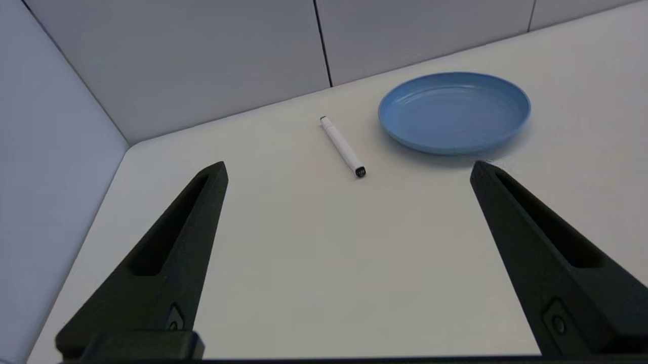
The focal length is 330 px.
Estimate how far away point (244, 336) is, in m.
0.29
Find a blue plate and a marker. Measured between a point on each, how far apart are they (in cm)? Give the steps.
Blue plate: at (455, 112), depth ≈ 47.5 cm
Marker: at (336, 137), depth ≈ 47.7 cm
Gap across the image ≈ 17.8 cm
Depth gap = 47.7 − 47.5 = 0.2 cm
Total distance = √(gap across the image² + depth gap²) = √(17.8² + 0.2²) = 17.8 cm
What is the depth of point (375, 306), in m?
0.29
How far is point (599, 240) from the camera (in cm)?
28.9
